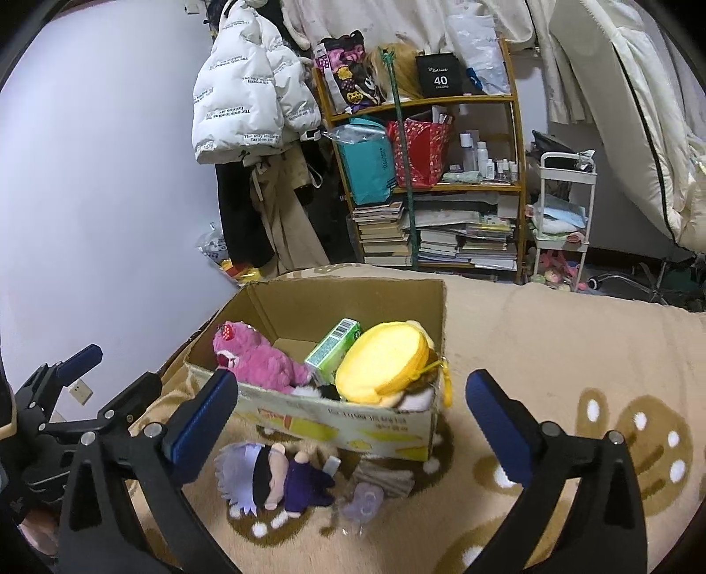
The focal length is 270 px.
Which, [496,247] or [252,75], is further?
[496,247]

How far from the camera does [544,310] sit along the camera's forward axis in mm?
334

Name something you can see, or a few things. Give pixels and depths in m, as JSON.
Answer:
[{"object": "pink plush bear", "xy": [260, 360], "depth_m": 0.258}, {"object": "green carton", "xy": [336, 349], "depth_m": 0.289}, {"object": "brownish cloth", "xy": [384, 479], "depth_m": 0.212}, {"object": "cardboard box", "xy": [353, 424], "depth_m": 0.189}, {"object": "yellow plush", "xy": [384, 362], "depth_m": 0.204}]

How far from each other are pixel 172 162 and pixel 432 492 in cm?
132.7

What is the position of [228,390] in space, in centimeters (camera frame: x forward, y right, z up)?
(9.4, -4.8, -3.9)

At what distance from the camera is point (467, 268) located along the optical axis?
1.06 meters

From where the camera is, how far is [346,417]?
0.600 ft

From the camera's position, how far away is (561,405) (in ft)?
0.70

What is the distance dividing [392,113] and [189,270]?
1059mm

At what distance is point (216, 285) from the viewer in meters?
1.21

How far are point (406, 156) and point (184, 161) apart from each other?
0.94 meters

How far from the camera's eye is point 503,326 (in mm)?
334

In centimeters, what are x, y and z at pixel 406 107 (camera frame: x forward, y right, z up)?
(77.6, 19.1, 64.7)

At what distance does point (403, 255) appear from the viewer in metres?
1.11

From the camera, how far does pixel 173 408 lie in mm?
341

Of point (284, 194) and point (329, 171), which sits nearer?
point (284, 194)

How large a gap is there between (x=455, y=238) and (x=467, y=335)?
2.500 feet
